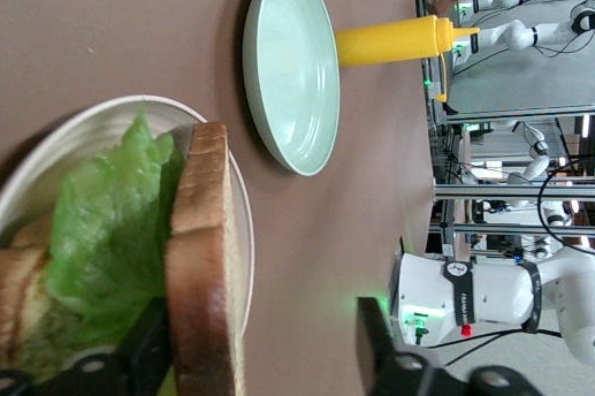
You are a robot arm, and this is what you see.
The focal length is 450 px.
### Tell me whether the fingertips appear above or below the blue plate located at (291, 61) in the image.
below

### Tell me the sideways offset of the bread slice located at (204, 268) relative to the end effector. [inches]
0.7 inches left

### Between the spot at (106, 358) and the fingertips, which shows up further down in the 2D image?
the spot at (106, 358)

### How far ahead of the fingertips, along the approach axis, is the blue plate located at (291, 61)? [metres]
approximately 0.302 metres

